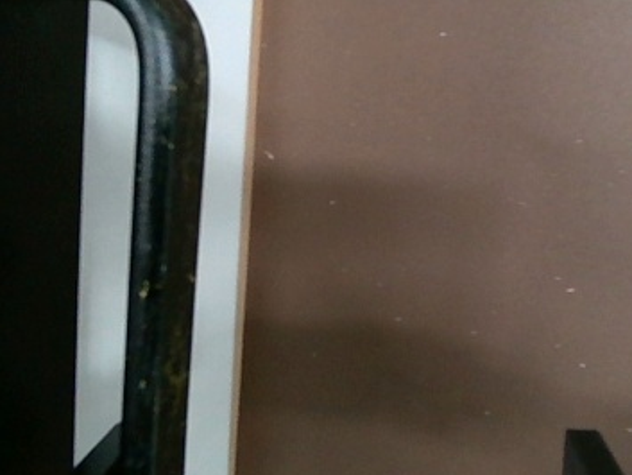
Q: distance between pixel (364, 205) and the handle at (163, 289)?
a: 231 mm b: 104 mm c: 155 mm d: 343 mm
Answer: c: 155 mm
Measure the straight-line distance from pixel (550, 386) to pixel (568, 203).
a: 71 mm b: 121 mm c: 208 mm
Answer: a: 71 mm
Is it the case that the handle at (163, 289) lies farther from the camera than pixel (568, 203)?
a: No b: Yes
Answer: a: No
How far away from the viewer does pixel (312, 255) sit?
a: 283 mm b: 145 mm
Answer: a: 283 mm
